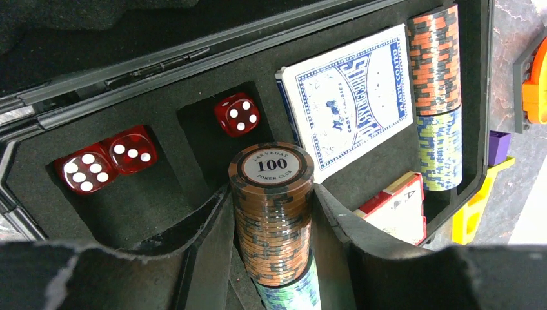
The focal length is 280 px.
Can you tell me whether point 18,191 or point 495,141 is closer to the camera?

point 18,191

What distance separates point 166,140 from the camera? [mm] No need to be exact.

120

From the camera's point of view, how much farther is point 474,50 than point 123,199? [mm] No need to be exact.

96

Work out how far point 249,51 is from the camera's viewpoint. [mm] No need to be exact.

128

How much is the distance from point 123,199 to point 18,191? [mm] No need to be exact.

42

